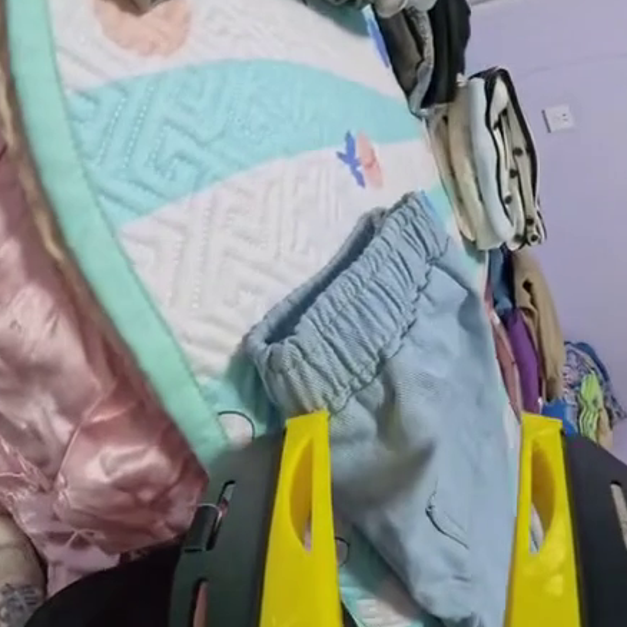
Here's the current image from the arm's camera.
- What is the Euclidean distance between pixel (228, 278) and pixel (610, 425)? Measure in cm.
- ~238.8 centimeters
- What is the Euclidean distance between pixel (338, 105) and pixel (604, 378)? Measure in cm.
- ~220.4 centimeters
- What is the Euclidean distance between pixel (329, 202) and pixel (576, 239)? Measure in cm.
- ~189.0 centimeters
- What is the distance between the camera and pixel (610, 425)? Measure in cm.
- ~177.8 centimeters
